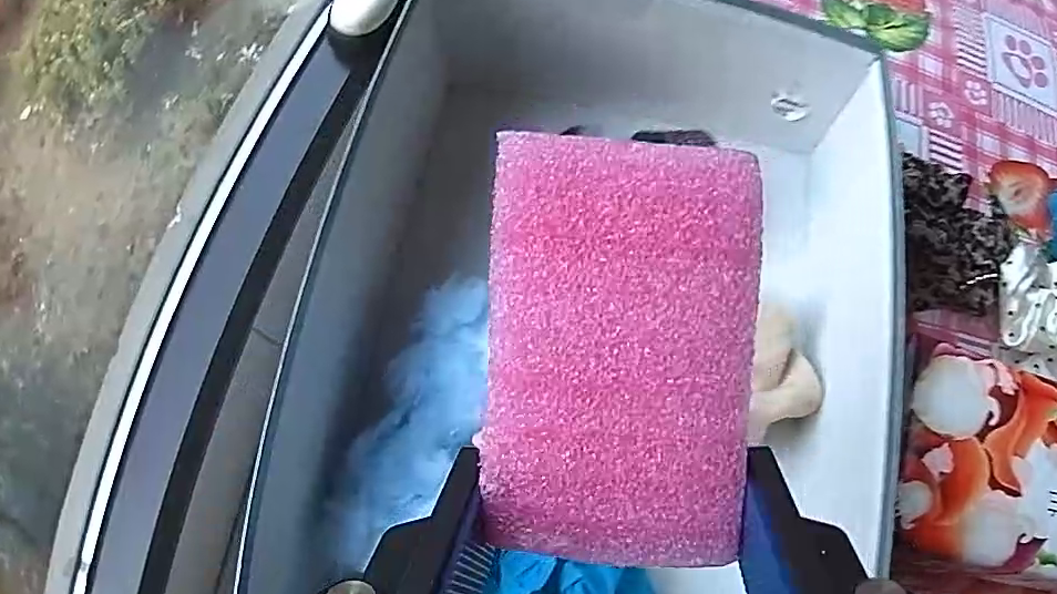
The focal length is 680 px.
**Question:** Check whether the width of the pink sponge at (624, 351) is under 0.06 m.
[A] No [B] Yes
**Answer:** B

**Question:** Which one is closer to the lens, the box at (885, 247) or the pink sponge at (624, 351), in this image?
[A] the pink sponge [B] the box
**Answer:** A

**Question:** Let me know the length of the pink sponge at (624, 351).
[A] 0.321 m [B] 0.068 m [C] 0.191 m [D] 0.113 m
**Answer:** B

